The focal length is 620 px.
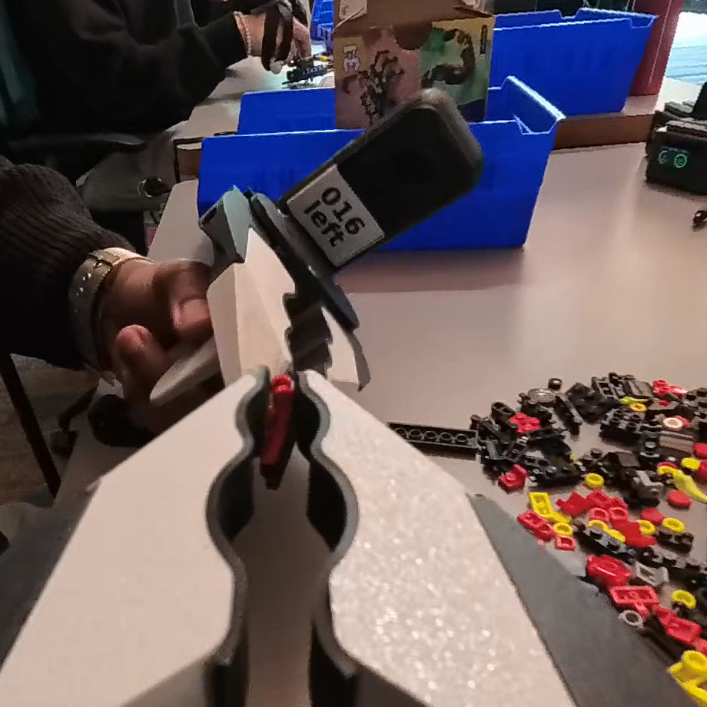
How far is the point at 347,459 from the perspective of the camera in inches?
3.99

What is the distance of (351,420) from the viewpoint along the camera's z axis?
0.113 m

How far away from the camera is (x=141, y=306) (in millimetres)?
292

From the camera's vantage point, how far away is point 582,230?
60.4 centimetres

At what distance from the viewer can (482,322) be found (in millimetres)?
454

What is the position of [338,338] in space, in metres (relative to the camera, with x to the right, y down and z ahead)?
(-0.007, -0.005, 0.241)

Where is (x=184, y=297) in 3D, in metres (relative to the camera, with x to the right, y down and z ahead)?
(-0.068, -0.021, 0.242)

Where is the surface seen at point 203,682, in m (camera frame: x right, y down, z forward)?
(-0.017, 0.037, 0.063)

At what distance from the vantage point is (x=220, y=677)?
6.4 cm

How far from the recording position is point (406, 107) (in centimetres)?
26.5

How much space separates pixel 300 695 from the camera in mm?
208

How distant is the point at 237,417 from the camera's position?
0.362 feet
